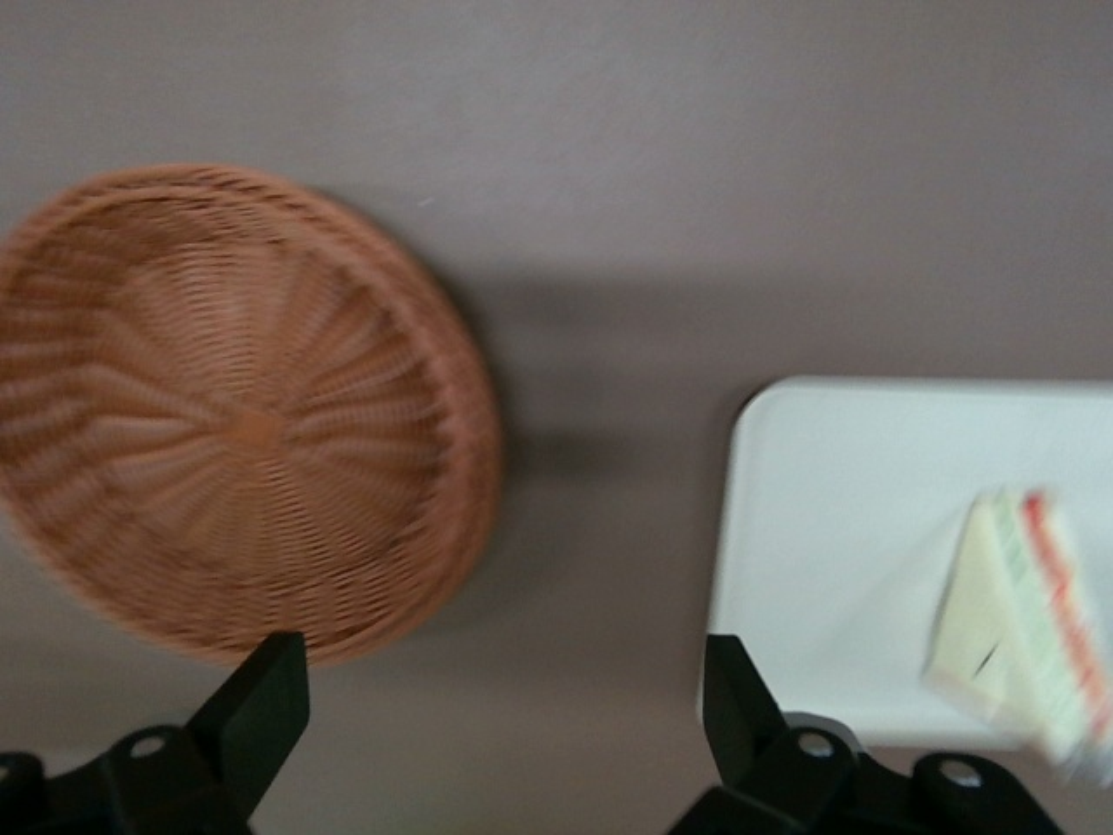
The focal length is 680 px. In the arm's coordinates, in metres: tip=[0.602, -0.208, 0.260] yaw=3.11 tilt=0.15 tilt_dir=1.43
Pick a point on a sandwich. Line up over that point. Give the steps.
Sandwich: pixel (1018, 609)
Spot straight below the gripper: (545, 382)
Offset right in the picture ≈ 0.280 m
Offset up in the picture ≈ -0.129 m
Picture right, in the arm's axes = (cos(yaw), sin(yaw)) = (cos(3.11), sin(3.11)) = (-1.000, 0.032)
Picture up, in the arm's axes = (-sin(yaw), cos(yaw)) = (-0.032, -1.000)
Move = offset right · picture right + offset up · picture up = 0.280 · (-1.000, 0.032) + (-0.129) · (-0.032, -1.000) = (-0.276, 0.138) m
Target = tip + move = (0.602, -0.208) + (-0.276, 0.138) = (0.326, -0.070) m
Length of the move = √((-0.276)² + 0.138²) = 0.309 m
Lined up before moving (within 0.02 m)? 0.309 ≥ 0.02, so no
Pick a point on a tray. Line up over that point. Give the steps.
Tray: pixel (835, 524)
Spot straight below the gripper: (545, 382)
Offset right in the picture ≈ 0.187 m
Offset up in the picture ≈ -0.097 m
Picture right, in the arm's axes = (cos(yaw), sin(yaw)) = (cos(3.11), sin(3.11)) = (-1.000, 0.032)
Picture up, in the arm's axes = (-sin(yaw), cos(yaw)) = (-0.032, -1.000)
Move = offset right · picture right + offset up · picture up = 0.187 · (-1.000, 0.032) + (-0.097) · (-0.032, -1.000) = (-0.184, 0.103) m
Target = tip + move = (0.602, -0.208) + (-0.184, 0.103) = (0.418, -0.105) m
Length of the move = √((-0.184)² + 0.103²) = 0.211 m
Lined up before moving (within 0.02 m)? 0.211 ≥ 0.02, so no
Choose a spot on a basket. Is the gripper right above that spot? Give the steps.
Basket: pixel (244, 420)
Spot straight below the gripper: (545, 382)
Offset right in the picture ≈ -0.183 m
Offset up in the picture ≈ -0.020 m
Picture right, in the arm's axes = (cos(yaw), sin(yaw)) = (cos(3.11), sin(3.11)) = (-1.000, 0.032)
Picture up, in the arm's axes = (-sin(yaw), cos(yaw)) = (-0.032, -1.000)
Move = offset right · picture right + offset up · picture up = -0.183 · (-1.000, 0.032) + (-0.020) · (-0.032, -1.000) = (0.184, 0.014) m
Target = tip + move = (0.602, -0.208) + (0.184, 0.014) = (0.786, -0.194) m
Length of the move = √(0.184² + 0.014²) = 0.185 m
Lined up (within 0.02 m)? 0.185 ≥ 0.02, so no
